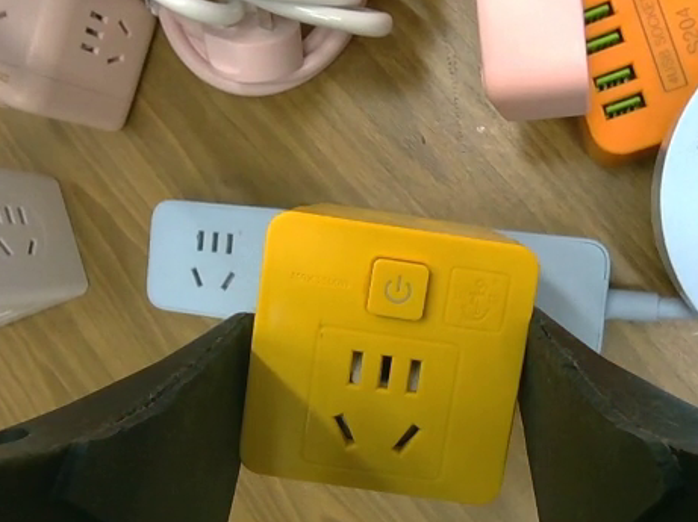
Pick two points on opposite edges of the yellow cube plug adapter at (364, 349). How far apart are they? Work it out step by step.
Real size ~ 5.7 cm
Edge pixels: (253, 334), (519, 372)
Size in pixels = sqrt((519 - 253)**2 + (372 - 334)**2) = 269 px
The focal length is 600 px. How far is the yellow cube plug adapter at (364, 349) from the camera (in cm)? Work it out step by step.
Depth = focal length * real size / size in pixels = 600 * 5.7 / 269 = 12.7 cm
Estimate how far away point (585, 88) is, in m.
0.152
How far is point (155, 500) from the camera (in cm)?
8.8
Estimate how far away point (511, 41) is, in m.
0.153
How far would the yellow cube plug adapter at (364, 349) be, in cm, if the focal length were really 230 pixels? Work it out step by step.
Depth = focal length * real size / size in pixels = 230 * 5.7 / 269 = 4.9 cm
